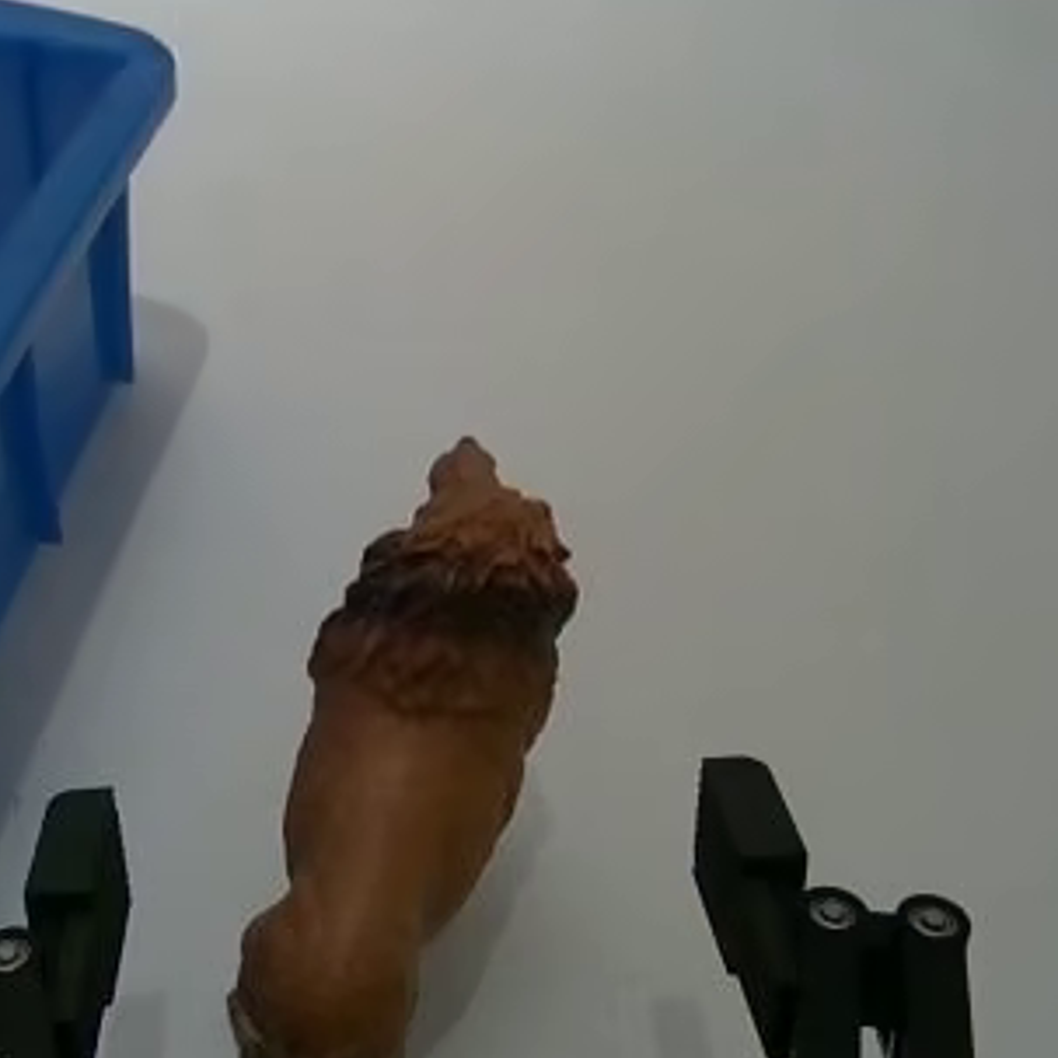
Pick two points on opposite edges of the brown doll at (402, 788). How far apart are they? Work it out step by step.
True size ≈ 2.9 cm
Edges: (301, 752), (505, 826)
Apparent size = √((505 − 301)² + (826 − 752)²) = 217 px
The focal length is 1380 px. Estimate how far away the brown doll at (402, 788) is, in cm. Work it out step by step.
Distance = focal length × true size ÷ apparent size = 1380 × 2.9 ÷ 217 = 18.4 cm
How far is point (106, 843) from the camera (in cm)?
16.5
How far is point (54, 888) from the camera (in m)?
0.157
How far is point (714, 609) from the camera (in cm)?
27.5
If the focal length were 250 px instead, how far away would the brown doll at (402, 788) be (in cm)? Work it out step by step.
Distance = focal length × true size ÷ apparent size = 250 × 2.9 ÷ 217 = 3.3 cm
